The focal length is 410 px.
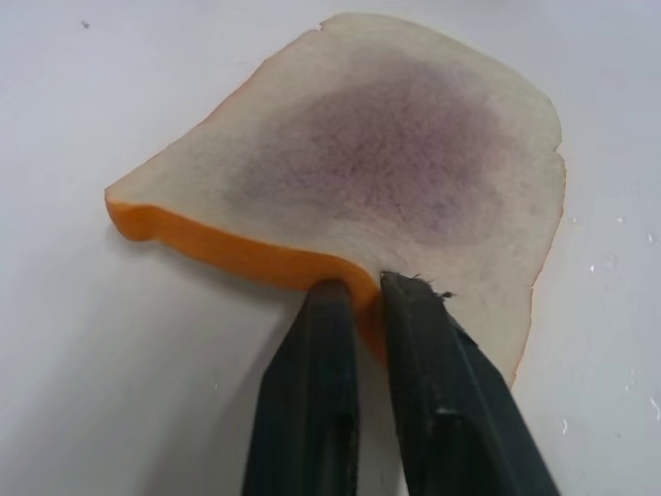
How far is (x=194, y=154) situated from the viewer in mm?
109

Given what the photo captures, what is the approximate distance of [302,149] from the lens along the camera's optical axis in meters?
0.115

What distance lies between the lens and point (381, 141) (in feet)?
0.398

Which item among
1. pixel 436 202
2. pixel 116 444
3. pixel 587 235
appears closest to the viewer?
pixel 116 444

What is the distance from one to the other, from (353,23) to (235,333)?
4.84 inches

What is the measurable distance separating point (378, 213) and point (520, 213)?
0.045 metres

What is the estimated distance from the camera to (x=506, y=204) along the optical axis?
120mm

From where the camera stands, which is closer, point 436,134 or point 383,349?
point 383,349

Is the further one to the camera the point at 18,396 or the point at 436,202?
the point at 436,202

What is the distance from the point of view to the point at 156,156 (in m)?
0.109

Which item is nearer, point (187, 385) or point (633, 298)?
point (187, 385)

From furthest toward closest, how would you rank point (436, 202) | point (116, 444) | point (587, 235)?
1. point (587, 235)
2. point (436, 202)
3. point (116, 444)

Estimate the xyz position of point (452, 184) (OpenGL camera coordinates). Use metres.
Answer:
(0.035, 0.019, -0.118)

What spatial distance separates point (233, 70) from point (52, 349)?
0.104m

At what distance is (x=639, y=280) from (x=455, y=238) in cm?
7.0

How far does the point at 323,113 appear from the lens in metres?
0.123

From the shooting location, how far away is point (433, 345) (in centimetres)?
6.8

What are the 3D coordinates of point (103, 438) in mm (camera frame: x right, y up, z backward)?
(-47, -39, -84)

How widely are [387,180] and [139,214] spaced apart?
0.215 feet

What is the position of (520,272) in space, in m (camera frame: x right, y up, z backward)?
(0.052, -0.006, -0.112)

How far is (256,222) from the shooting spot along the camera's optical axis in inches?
3.89

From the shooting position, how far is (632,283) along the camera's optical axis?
12.9 centimetres

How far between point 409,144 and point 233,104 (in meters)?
0.054
